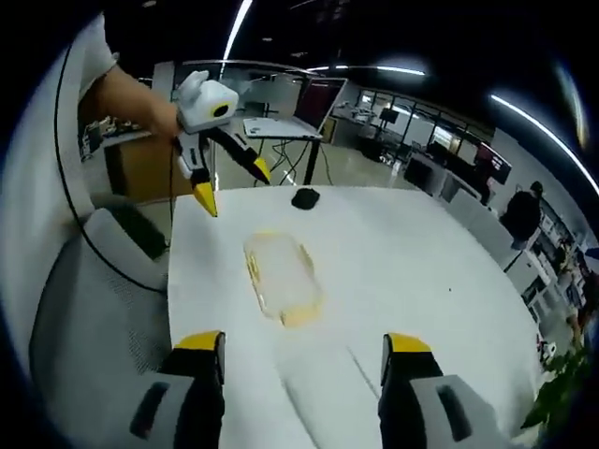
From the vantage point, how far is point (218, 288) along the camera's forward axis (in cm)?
29.5

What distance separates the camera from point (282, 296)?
310 millimetres

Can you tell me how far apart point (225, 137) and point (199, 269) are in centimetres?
22.6

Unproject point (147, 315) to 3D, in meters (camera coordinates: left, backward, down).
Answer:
(0.227, -0.211, 0.114)

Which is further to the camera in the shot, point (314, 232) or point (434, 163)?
point (434, 163)

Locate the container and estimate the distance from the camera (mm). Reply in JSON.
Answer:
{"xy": [283, 278], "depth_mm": 339}

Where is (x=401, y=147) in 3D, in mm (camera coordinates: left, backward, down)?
(-2530, -4135, -2313)

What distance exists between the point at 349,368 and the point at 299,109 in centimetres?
96.5

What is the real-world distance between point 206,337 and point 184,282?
243 mm

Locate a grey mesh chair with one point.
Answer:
(84, 309)

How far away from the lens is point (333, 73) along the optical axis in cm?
404.2

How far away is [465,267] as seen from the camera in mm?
487

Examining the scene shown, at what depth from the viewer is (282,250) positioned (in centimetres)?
39.1

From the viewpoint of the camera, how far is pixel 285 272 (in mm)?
350

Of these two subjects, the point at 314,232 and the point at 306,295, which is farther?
the point at 314,232

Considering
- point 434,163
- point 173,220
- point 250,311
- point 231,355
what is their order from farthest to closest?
1. point 434,163
2. point 173,220
3. point 250,311
4. point 231,355

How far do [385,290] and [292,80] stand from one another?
5033mm

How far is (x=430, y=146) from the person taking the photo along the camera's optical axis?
3553 millimetres

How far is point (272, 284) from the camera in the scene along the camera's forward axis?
1.062ft
